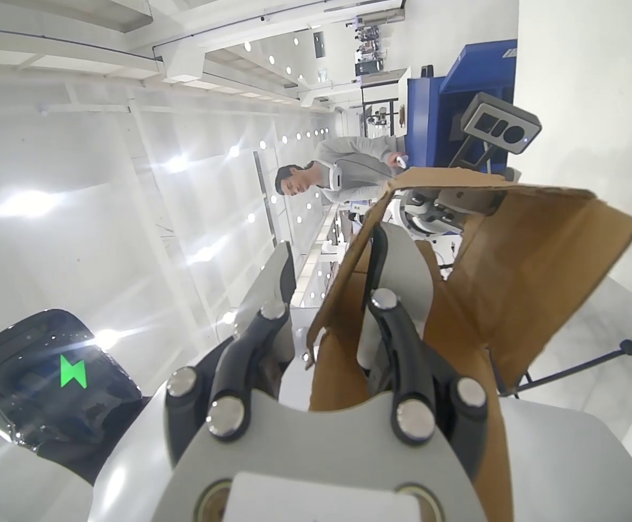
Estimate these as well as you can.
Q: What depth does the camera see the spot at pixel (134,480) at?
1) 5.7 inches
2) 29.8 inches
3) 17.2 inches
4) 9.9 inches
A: 4) 9.9 inches
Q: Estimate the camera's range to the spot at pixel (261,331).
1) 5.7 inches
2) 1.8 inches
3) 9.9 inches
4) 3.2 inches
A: 4) 3.2 inches
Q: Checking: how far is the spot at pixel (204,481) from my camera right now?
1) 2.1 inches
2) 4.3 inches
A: 1) 2.1 inches
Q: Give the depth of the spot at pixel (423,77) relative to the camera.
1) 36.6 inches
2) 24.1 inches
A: 1) 36.6 inches
